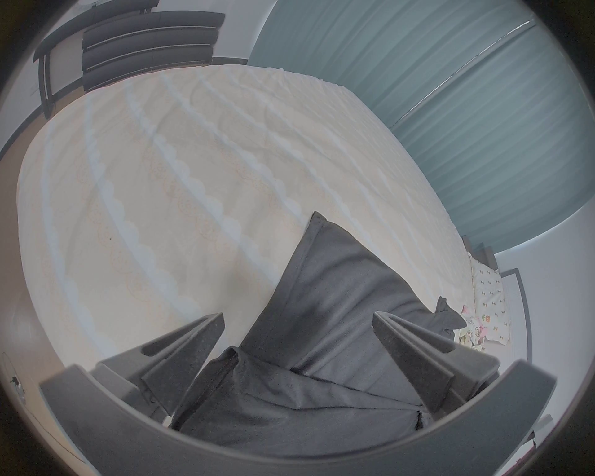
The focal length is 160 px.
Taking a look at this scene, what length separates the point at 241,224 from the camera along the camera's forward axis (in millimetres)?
158

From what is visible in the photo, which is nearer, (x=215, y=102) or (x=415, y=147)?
(x=215, y=102)

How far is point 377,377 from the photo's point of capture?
155mm

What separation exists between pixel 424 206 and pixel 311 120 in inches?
21.14

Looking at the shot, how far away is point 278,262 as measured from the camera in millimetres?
165

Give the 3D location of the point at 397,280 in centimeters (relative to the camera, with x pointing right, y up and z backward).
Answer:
(16.6, -7.0, -23.6)

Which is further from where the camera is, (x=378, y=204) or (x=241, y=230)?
(x=378, y=204)

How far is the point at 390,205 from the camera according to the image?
0.330 metres

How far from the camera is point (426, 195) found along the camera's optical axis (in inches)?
26.00

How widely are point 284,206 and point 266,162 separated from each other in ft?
0.224

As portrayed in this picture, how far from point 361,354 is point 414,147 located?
1.541 m

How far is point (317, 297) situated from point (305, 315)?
0.024 meters

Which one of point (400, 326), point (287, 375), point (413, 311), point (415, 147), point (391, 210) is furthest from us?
point (415, 147)

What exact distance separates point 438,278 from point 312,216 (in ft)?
1.505

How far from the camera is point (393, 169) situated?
486mm

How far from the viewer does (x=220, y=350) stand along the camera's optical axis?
0.108m

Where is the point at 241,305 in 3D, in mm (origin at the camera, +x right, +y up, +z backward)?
(-49, -60, -132)

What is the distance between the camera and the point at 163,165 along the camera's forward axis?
0.134 metres

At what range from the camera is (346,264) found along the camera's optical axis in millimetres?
197

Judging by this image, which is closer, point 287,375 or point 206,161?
point 287,375

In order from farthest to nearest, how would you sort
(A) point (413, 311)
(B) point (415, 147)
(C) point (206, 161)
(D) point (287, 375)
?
(B) point (415, 147) > (A) point (413, 311) > (C) point (206, 161) > (D) point (287, 375)

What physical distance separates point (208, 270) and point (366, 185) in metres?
0.322

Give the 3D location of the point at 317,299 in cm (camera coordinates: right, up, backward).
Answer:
(2.1, -6.3, -15.8)
